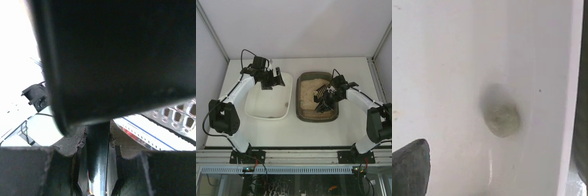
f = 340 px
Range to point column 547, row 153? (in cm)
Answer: approximately 25.9 centimeters
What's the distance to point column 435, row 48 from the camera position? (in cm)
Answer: approximately 26.5 centimeters
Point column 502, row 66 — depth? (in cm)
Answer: approximately 28.7 centimeters
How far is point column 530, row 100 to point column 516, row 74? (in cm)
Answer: approximately 2.7 centimeters
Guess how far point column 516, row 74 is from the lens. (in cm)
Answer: approximately 28.3 centimeters
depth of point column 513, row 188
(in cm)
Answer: approximately 31.1 centimeters
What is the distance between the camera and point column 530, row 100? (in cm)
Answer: approximately 27.1 centimeters
